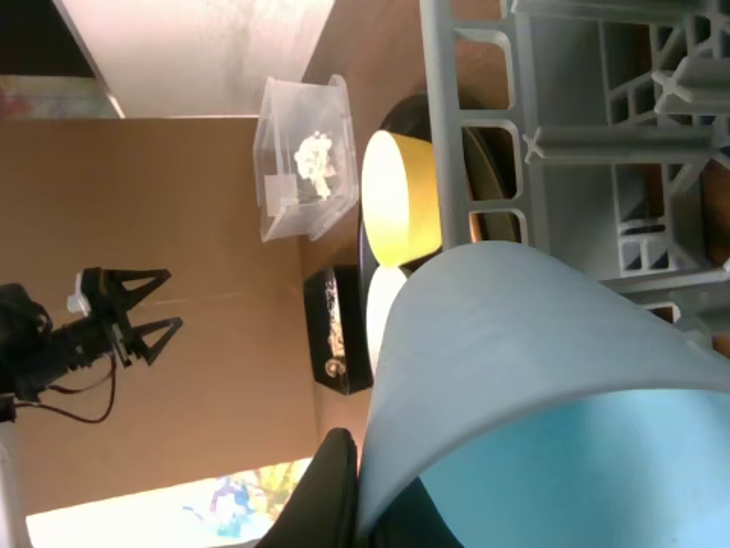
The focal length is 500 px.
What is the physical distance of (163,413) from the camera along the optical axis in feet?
3.484

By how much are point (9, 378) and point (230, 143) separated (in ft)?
2.281

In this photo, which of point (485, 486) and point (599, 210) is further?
point (599, 210)

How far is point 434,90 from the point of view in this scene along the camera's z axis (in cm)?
21.5

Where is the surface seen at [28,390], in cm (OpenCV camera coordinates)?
(-39.3, 13.6, 56.8)

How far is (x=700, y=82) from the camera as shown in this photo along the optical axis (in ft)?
0.375

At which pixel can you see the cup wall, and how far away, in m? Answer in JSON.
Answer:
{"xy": [593, 382], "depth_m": 0.067}

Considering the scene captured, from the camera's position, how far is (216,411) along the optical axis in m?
1.097

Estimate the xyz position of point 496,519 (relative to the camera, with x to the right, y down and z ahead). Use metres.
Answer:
(0.034, 0.064, 0.129)

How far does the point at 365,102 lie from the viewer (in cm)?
62.1

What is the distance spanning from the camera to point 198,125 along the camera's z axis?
1089 mm

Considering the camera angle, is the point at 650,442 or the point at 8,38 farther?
the point at 8,38

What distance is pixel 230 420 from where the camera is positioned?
110.6 centimetres

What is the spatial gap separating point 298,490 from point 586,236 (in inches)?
7.89

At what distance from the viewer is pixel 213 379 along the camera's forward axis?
1095 mm

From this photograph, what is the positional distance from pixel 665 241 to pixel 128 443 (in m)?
1.110

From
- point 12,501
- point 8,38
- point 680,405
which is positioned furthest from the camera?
point 8,38

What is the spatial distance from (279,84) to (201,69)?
30.4 cm
